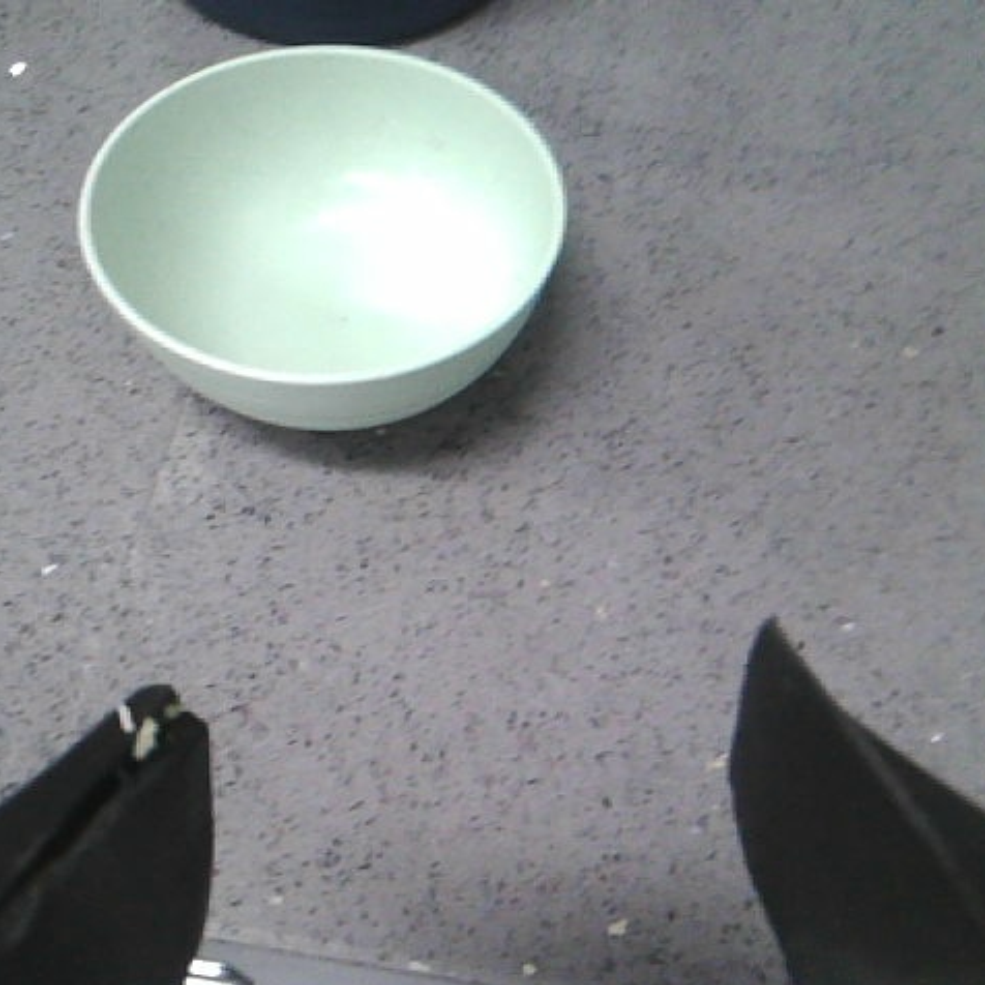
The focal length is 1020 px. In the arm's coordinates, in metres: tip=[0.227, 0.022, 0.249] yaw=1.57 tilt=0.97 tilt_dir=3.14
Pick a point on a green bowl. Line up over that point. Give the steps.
Green bowl: at (325, 226)
Going straight down, the gripper lands at: (473, 966)
Offset right in the image: about -0.044 m
Offset up in the image: about 0.230 m
Image right, in the arm's axes = (cos(yaw), sin(yaw)) = (cos(1.57), sin(1.57)) = (0.001, 1.000)
Image up, in the arm's axes = (-sin(yaw), cos(yaw)) = (-1.000, 0.001)
Move = offset right * image right + offset up * image up = -0.044 * (0.001, 1.000) + 0.230 * (-1.000, 0.001) = (-0.230, -0.044) m
New position = tip + move = (0.227, 0.022) + (-0.230, -0.044) = (-0.003, -0.022) m
Distance to move = sqrt((-0.230)^2 + (-0.044)^2) = 0.234 m
Lined up to begin with (within 0.02 m)? 0.234 >= 0.02, so no
